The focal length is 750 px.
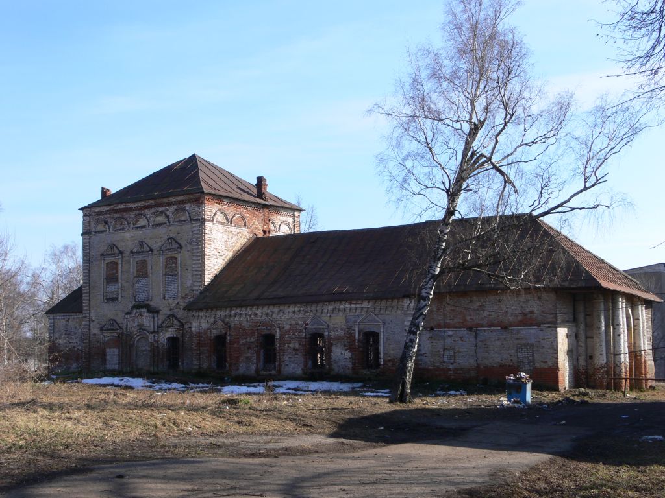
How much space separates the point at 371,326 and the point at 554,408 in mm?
8763

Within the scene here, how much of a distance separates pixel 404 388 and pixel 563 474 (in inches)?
346

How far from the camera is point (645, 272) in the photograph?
41.7m

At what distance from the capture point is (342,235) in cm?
3177

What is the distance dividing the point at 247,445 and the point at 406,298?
1405 cm

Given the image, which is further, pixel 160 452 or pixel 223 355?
pixel 223 355

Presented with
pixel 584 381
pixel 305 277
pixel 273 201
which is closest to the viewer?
pixel 584 381

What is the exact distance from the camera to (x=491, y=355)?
24.3 meters

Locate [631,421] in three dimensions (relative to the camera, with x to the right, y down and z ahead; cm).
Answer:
(644, 373, 1608)

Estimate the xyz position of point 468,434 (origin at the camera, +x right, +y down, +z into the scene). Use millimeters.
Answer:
(2687, 3662, 14750)

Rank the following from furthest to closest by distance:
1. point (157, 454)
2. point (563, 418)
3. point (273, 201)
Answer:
1. point (273, 201)
2. point (563, 418)
3. point (157, 454)

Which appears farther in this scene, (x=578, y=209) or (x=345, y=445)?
(x=578, y=209)

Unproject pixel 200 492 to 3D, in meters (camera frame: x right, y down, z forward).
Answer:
(-1.51, 2.79, 8.55)

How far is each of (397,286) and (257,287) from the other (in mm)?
6876

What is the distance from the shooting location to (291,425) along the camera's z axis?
583 inches

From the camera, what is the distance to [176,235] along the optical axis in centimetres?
3334

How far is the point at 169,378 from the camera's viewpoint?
2925 centimetres

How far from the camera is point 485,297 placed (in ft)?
80.4

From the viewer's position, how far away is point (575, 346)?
24656 mm

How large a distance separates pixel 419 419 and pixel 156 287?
19.7m

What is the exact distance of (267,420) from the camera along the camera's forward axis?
15.0m

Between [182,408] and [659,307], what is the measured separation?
32.7 metres
